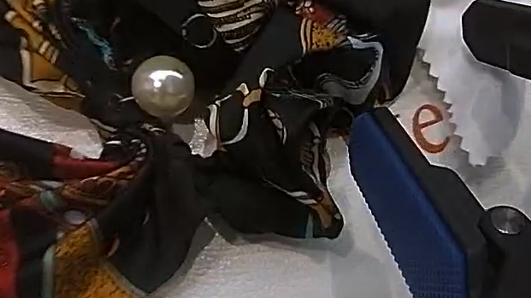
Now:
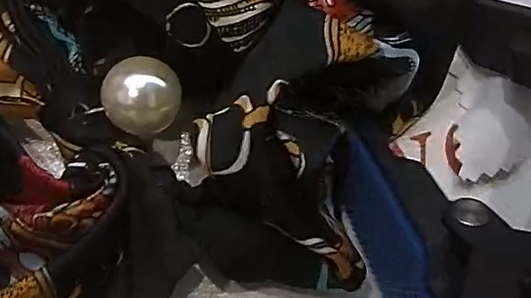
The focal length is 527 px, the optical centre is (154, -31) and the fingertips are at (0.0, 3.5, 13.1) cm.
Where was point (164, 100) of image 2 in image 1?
[181, 89]
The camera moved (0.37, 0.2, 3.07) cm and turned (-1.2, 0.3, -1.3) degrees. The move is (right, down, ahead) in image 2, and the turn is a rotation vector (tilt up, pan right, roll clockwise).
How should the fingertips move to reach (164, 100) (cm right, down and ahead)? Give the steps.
In image 1: (181, 89)
Lens distortion: small
With the camera's turn undone = (181, 89) rotated by (1.2, -0.3, 1.3) degrees = (176, 78)
Parallax in y = 78 - 100 = -22 px
Pixels from centre = 78 - (-31) = 109 px
Depth = (focal length × move down - pixels from centre × move ahead) / parallax = (527 × 0.2 - 109 × 3.07) / (-22) = (105.4 - 334.63) / (-22) = -229.23 / (-22) = 10.4 cm
Right of the camera = (x - centre x) × depth / focal length = (164 - 154) × 10.4 / 527 = 0.2 cm
Down from the camera = (y - centre y) × depth / focal length = (100 - (-31)) × 10.4 / 527 = 2.6 cm
From the fingertips = (right, down, depth) - fingertips = (0.2, 2.6, 10.4) - (0.0, 3.5, 13.1) = (0.2, -0.9, -2.7) cm
If I closed now, would that point be between the fingertips? maybe
